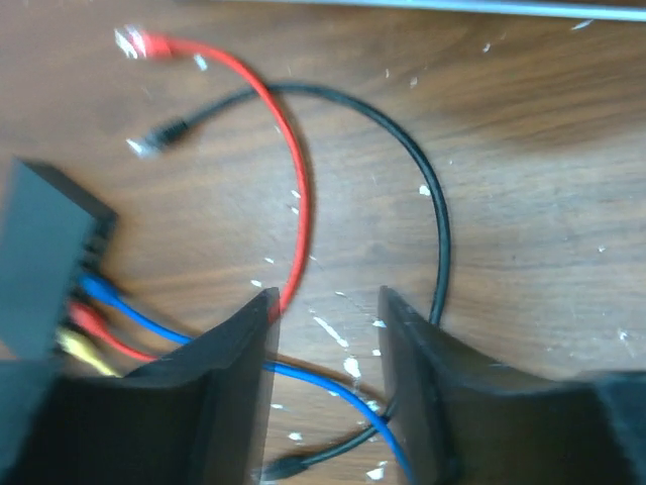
Question: Which half of the photo should I crop off to keep the yellow plug at (75, 344), right or left? Return JSON.
Answer: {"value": "right"}

Question: Is the gripper's left side, from the camera's view, the side facing the yellow plug at (75, 344)? Return JSON.
Answer: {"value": "yes"}

Question: Would pulling the red plug at (84, 315) to the left bring it closer to the centre of the photo? Return JSON.
Answer: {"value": "no"}

